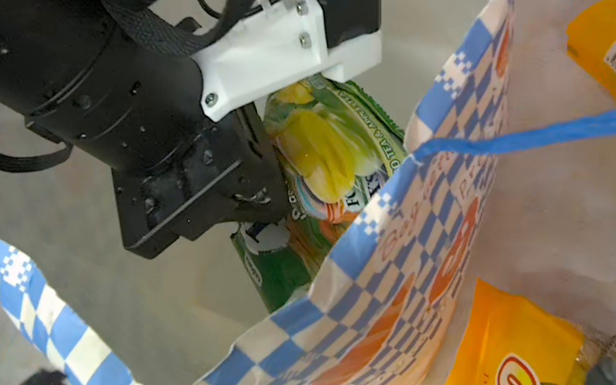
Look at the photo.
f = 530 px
Looking at this photo, what's the depth of the glossy green-yellow packet at x=326, y=139? No need to be exact.
I'd say 266 millimetres.
Is the blue-checked paper bag at x=416, y=231 nearer than 300 millimetres to the camera or not? (Y/N)
Y
What distance separates point x=162, y=233 from the camera? No need to be exact.
It's 225 millimetres away.
